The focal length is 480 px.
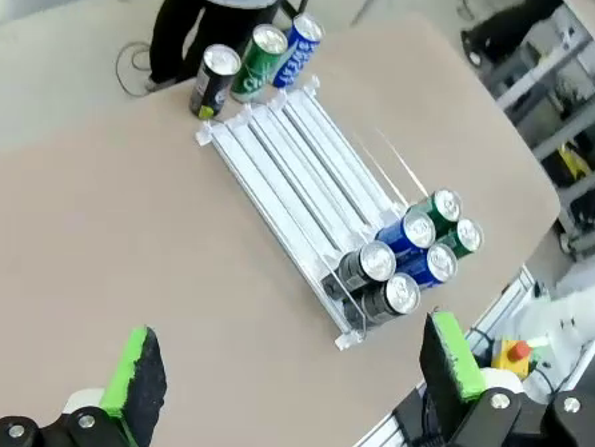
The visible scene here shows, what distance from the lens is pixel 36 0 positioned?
1.651 m

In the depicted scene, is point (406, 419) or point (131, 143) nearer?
point (131, 143)

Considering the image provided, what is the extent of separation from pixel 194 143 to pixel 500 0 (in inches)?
138.61

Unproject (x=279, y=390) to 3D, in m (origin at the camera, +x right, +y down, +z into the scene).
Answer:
(-0.021, 0.223, 0.621)

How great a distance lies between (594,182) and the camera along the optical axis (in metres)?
2.189

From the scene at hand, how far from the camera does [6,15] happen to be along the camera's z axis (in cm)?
156.4

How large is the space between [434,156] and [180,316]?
0.566 meters

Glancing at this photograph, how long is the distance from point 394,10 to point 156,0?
1398 millimetres

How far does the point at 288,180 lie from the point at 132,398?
63.1 cm

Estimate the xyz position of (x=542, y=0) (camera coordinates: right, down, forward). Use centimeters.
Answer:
(130.9, -113.4, 211.8)

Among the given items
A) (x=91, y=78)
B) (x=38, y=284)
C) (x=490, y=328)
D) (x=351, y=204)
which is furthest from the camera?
(x=91, y=78)

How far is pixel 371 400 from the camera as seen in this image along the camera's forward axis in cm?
67.0

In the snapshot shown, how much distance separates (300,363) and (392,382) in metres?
0.154

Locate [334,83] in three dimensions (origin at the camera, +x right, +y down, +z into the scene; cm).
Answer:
(7.0, -25.5, 85.9)

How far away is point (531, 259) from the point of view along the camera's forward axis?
2.294 meters

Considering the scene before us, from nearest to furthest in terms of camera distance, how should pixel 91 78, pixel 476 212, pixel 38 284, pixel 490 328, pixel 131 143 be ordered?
1. pixel 38 284
2. pixel 131 143
3. pixel 476 212
4. pixel 490 328
5. pixel 91 78

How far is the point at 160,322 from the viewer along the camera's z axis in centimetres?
58.9

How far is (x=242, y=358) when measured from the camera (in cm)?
61.6

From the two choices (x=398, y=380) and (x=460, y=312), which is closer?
(x=398, y=380)

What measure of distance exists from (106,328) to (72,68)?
1414 mm

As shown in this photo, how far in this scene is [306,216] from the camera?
72.5 centimetres

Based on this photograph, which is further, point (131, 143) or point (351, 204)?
point (351, 204)

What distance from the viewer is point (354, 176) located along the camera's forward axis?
2.589ft
